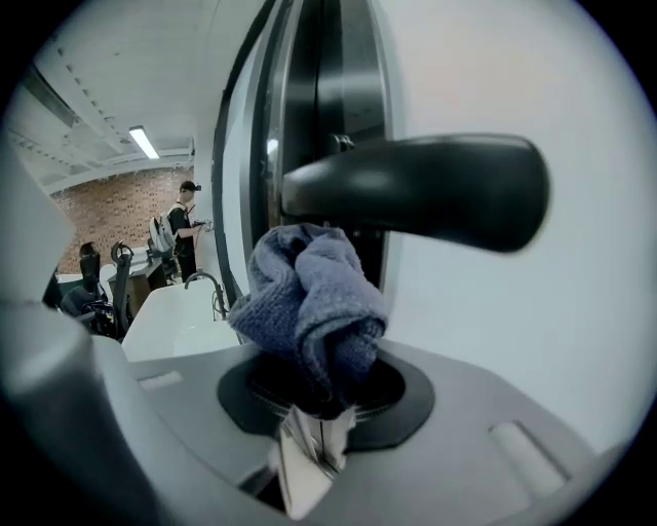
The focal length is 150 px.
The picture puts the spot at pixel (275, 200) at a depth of 139 millimetres.
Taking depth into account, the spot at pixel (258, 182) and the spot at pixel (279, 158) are 38 millimetres apart.
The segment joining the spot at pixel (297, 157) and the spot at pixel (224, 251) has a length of 1702 millimetres.
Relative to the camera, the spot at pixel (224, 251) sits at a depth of 1455 millimetres.
